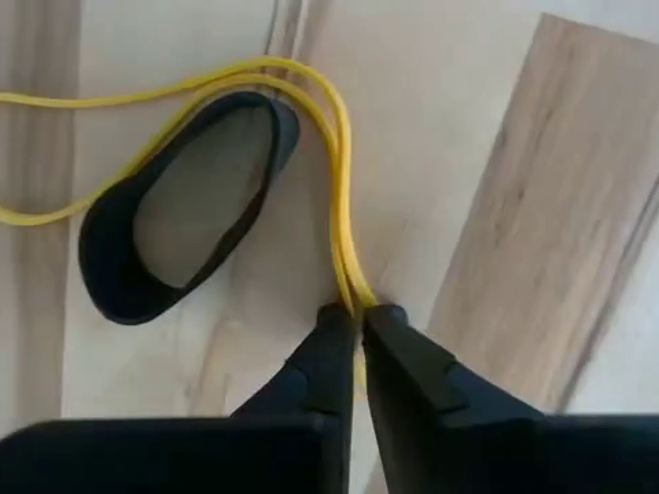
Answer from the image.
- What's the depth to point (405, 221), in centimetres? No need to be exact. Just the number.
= 9
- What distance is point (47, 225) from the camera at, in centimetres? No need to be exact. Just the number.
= 9
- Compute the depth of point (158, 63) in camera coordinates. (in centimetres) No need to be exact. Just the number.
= 8
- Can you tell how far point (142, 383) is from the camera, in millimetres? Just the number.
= 108
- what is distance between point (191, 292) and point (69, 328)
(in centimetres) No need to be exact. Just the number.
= 3
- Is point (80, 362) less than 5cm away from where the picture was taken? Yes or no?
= No
